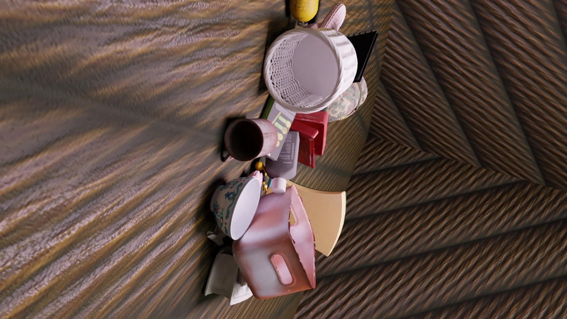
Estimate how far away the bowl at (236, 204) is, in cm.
91.2
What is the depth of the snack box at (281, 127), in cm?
104.3
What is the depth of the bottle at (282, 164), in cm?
108.2
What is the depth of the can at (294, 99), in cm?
113.7
